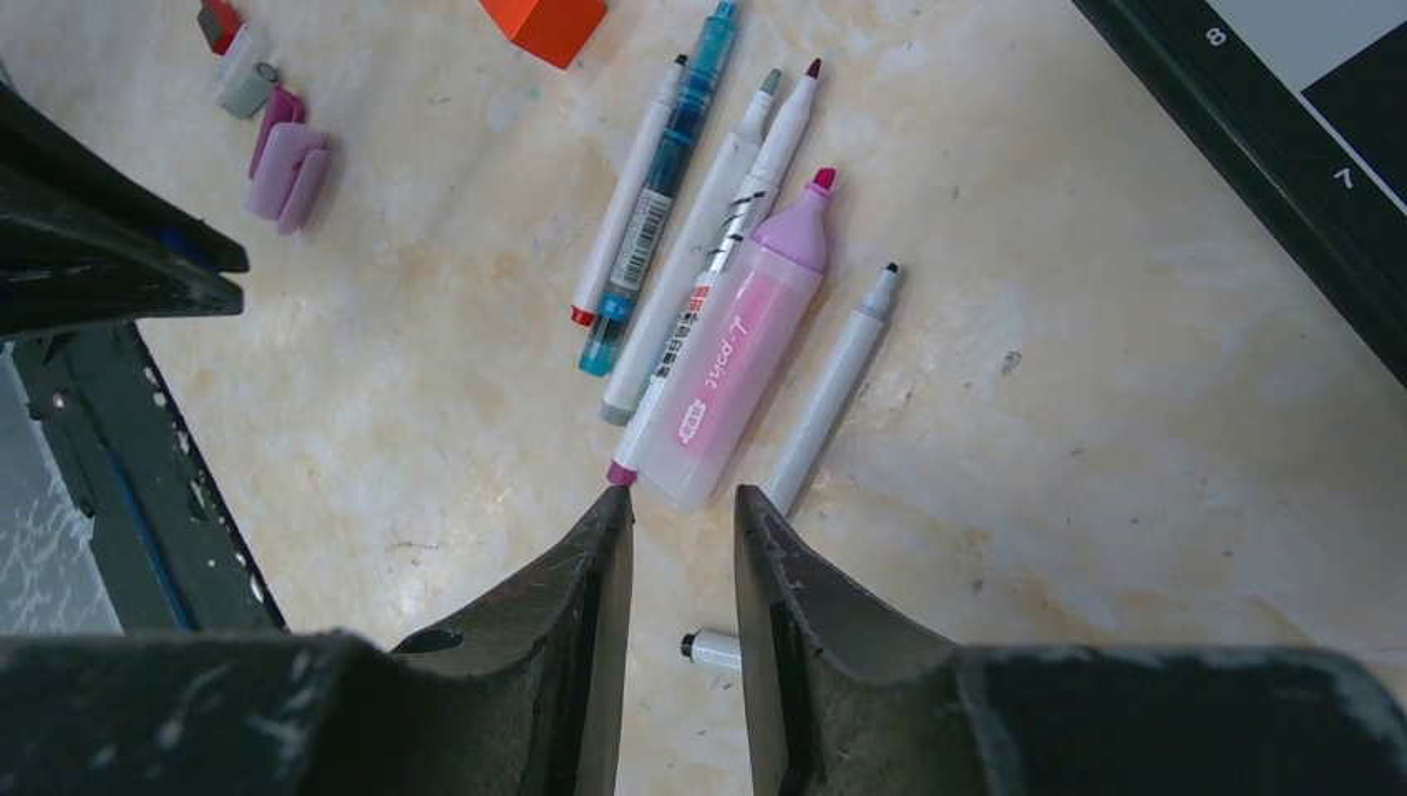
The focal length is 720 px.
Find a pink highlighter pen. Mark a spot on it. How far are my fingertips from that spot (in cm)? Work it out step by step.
Where the fingertips would meet: at (684, 502), depth ≈ 14.9 cm
Pink highlighter pen: at (740, 339), depth ≈ 19.3 cm
Ahead = object depth - fingertip depth = 19.3 - 14.9 = 4.4 cm
Right of the fingertips ≈ 1.4 cm
Down from the fingertips ≈ -3.8 cm
Straight-line distance = √(ahead² + right² + down²) = √(4.4² + 1.4² + (-3.8)²) = 6.0 cm
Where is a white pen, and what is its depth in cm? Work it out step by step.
Pixel: (657, 115)
Edge pixels: (578, 322), (679, 55)
Apparent span = √((679 - 578)² + (322 - 55)²) = 285 px
True span ≈ 8.6 cm
Distance from the camera = focal length × true span / apparent span = 720 × 8.6 / 285 = 21.7 cm
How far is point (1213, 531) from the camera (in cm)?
15.4
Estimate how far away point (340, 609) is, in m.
0.308
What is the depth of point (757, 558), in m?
0.108
